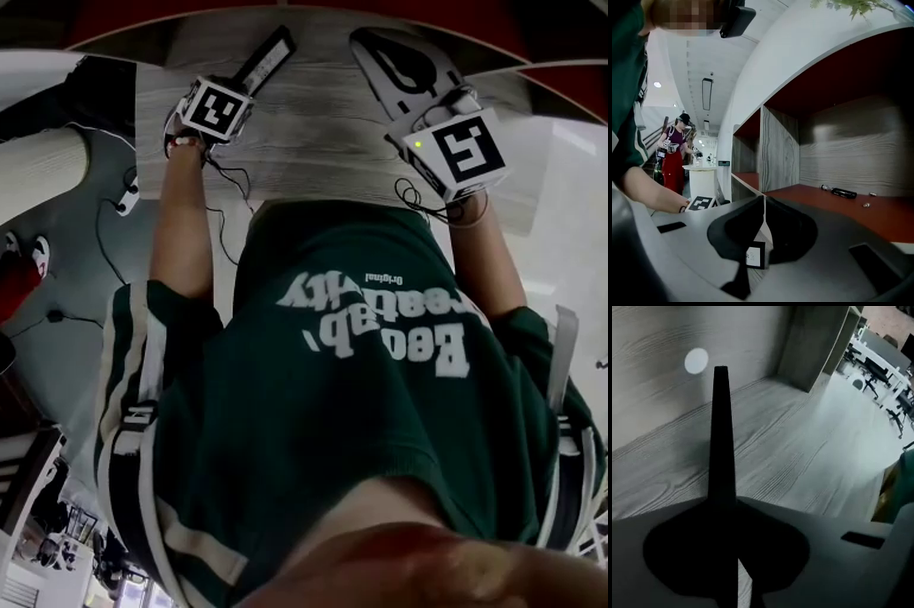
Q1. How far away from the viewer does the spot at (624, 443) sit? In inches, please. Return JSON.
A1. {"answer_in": 7.4}

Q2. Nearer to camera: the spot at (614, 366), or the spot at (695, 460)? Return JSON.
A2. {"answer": "spot at (614, 366)"}

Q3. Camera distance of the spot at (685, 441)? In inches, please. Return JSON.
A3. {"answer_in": 9.6}

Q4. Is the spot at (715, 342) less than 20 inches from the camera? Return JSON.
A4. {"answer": true}

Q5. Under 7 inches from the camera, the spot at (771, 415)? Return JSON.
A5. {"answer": false}

